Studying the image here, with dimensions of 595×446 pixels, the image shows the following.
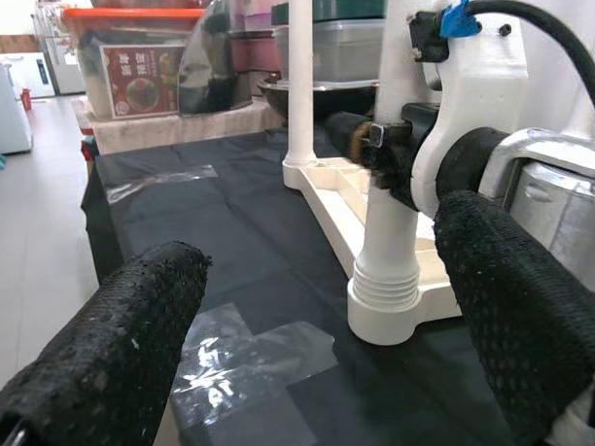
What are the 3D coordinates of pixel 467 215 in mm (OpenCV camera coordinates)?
(39, -2, 91)

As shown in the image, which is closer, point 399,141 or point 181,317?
point 181,317

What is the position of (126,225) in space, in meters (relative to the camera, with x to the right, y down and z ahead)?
(-0.235, 0.004, 0.546)

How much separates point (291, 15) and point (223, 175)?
29.4 centimetres

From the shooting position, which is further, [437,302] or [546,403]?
[437,302]

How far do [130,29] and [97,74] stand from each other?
159 mm

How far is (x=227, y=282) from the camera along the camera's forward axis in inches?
16.47

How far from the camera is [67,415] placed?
0.182ft

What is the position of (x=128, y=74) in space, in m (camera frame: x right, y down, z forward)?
(-0.485, -0.429, 1.133)

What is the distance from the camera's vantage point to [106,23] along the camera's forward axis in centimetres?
106.7

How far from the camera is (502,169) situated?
174mm

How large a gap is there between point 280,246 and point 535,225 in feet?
1.110

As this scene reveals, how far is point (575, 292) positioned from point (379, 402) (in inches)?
9.73

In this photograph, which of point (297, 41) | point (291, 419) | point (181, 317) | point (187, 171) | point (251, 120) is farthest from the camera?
point (251, 120)

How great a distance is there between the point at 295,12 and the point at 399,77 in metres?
0.340

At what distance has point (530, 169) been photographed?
0.163m

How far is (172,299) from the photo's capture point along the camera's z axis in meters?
0.080

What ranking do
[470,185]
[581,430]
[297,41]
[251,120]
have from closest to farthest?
[581,430] < [470,185] < [297,41] < [251,120]

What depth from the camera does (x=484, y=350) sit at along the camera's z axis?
79 mm

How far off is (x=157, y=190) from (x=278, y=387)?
0.445 meters

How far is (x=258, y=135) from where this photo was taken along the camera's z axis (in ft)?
3.088

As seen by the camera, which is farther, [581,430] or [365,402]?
[365,402]

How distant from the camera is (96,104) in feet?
3.833
